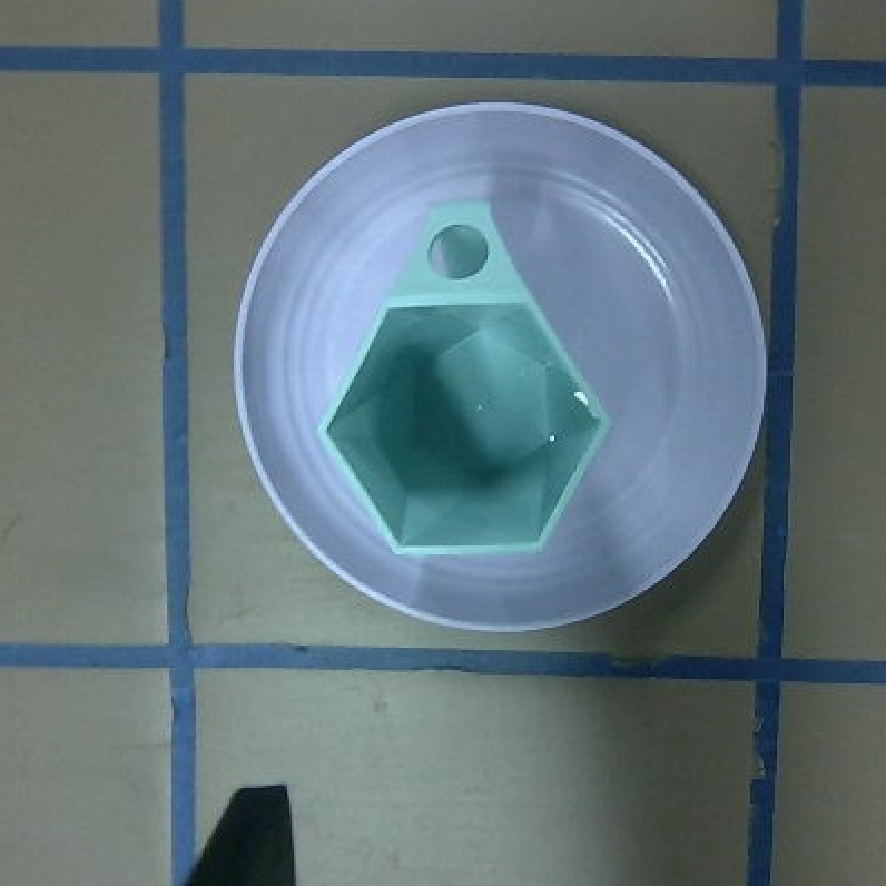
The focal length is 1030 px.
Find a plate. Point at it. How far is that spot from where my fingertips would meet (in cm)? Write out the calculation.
Where the fingertips would meet: at (600, 804), depth: about 16.0 cm
Plate: at (626, 257), depth: about 40.7 cm
Ahead = object depth - fingertip depth = 40.7 - 16.0 = 24.7 cm
Right of the fingertips: about 3.0 cm
Down from the fingertips: about -12.7 cm
Distance = sqrt(ahead^2 + right^2 + down^2) = sqrt(24.7^2 + 3.0^2 + (-12.7)^2) = 27.9 cm
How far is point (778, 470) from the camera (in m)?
0.419
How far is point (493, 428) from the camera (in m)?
0.415
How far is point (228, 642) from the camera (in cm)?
43.0
